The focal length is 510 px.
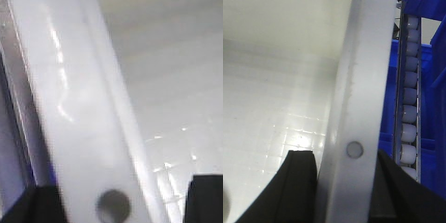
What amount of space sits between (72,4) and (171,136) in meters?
0.228

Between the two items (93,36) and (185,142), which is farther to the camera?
(185,142)

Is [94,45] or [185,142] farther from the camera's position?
[185,142]

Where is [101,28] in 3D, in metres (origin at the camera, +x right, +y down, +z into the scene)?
(-0.002, -0.016, 0.095)

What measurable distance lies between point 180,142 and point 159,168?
0.82 inches

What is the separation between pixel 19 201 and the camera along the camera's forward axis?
4.12 inches

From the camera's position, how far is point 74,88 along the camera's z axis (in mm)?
91

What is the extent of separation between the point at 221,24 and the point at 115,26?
71 mm

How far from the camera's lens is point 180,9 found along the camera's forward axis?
1.109ft

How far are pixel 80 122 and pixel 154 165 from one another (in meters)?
0.227

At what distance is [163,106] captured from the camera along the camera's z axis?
32.1cm

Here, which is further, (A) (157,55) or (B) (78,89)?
(A) (157,55)

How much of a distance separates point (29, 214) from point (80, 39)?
3.5 centimetres

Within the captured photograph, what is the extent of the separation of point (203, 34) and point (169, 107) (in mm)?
56

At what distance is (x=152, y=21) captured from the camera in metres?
0.334

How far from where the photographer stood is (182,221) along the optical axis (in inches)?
11.74

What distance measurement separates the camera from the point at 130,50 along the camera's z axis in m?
0.329

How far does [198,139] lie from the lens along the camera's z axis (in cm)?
31.6

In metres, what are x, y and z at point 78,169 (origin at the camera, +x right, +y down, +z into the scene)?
(-0.006, 0.010, 0.086)

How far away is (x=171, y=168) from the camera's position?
311mm

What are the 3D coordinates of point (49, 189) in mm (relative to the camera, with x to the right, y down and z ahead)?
(-13, 16, 107)
